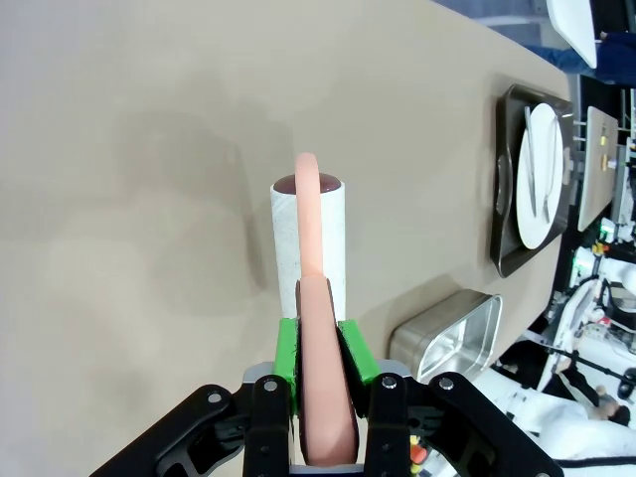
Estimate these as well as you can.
Are the camera and the point at (597,314) separated by more than 3.3 m? Reply YES or NO.
NO

Could you check which is nearer to the camera, the point at (537,204) or the point at (374,184)? Reply in plain English.
That's the point at (374,184).

Depth to the point at (222,190), please. Reply in plain English.
Looks like 0.238 m.

What's the z-distance of the point at (516,111) from the camera? Reply in plain English.
Roughly 0.451 m.

For this image, is the point at (490,206) less than 0.3 m away from the camera? Reply YES or NO.
NO

Tell me how far into the scene the point at (144,45) sits, measured from the camera. Reply in plain English.
Its depth is about 0.181 m.

